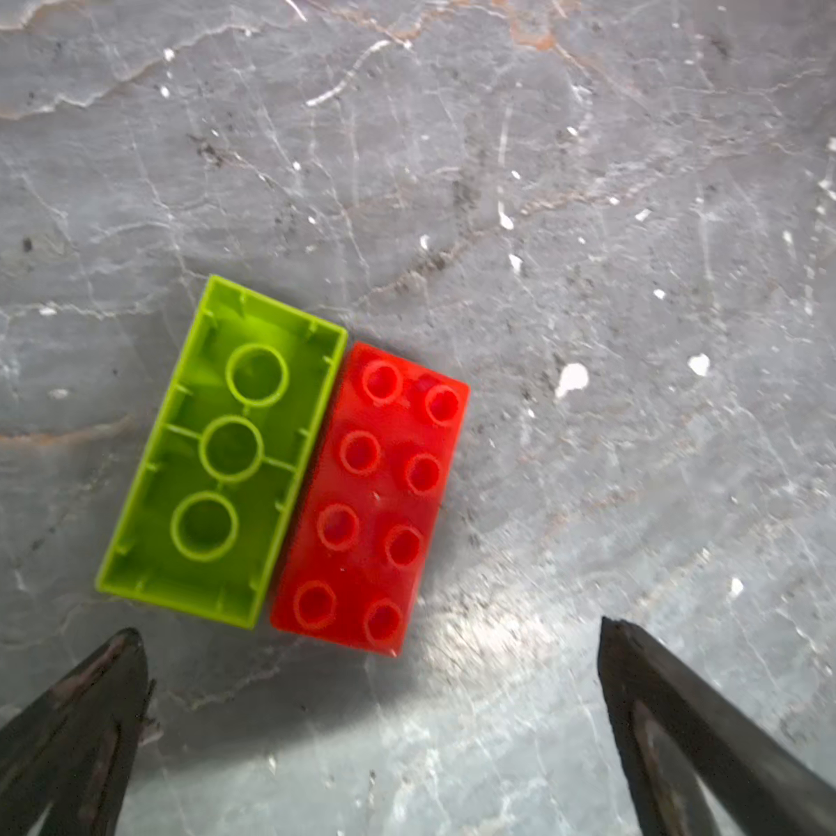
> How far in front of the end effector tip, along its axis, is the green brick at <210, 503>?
About 0.7 in
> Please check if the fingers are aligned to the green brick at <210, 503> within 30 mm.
No
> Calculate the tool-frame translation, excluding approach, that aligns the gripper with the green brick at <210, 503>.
1.4 in left / 0.9 in up
